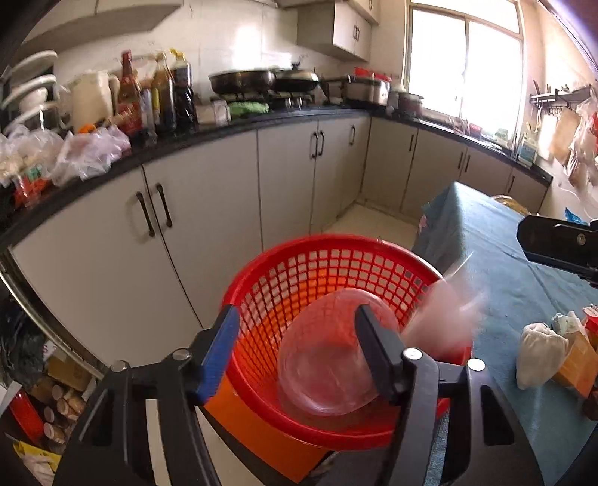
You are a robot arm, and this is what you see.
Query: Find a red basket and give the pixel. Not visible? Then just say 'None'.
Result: column 261, row 269
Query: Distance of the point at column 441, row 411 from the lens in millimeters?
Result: In this image, the depth of the point at column 441, row 411 is roughly 96mm.
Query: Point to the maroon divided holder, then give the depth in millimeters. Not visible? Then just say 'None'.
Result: None
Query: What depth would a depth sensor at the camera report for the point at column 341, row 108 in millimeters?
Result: Measured from the camera, the point at column 341, row 108 is 1095mm away.
